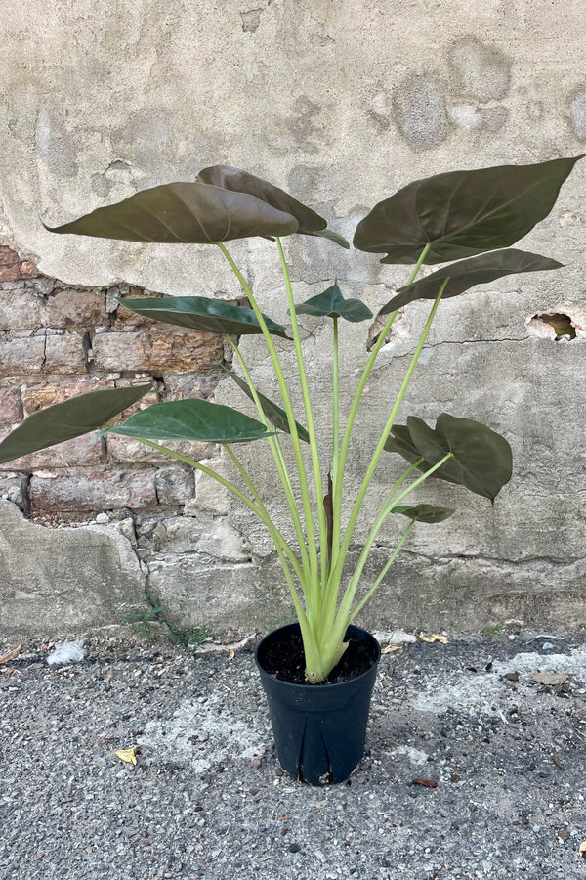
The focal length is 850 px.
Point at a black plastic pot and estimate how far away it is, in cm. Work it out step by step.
Location: (318, 716)
Edge pixels: (297, 624), (320, 784)
Size in pixels = sqrt((320 - 297)**2 + (784 - 624)**2) = 162 px
True size ~ 20.4 cm
Distance = focal length * true size / size in pixels = 850 * 20.4 / 162 = 107.0 cm
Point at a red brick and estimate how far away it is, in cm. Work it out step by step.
Location: (156, 350)
Edge pixels: (93, 351), (223, 349)
Size in pixels = sqrt((223 - 93)**2 + (351 - 349)**2) = 130 px
True size ~ 21.4 cm
Distance = focal length * true size / size in pixels = 850 * 21.4 / 130 = 139.9 cm
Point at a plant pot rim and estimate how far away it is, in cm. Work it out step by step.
Location: (308, 683)
Edge pixels: (255, 661), (379, 661)
Size in pixels = 379 - 255 = 124 px
True size ~ 15.1 cm
Distance = focal length * true size / size in pixels = 850 * 15.1 / 124 = 103.5 cm
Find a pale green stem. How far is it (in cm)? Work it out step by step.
Location: (293, 439)
Edge pixels: (220, 242), (316, 609)
Size in pixels = sqrt((316 - 220)**2 + (609 - 242)**2) = 379 px
True size ~ 48.4 cm
Distance = focal length * true size / size in pixels = 850 * 48.4 / 379 = 108.5 cm
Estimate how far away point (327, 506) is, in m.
1.111
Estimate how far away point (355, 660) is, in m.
1.131
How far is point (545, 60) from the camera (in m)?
1.286
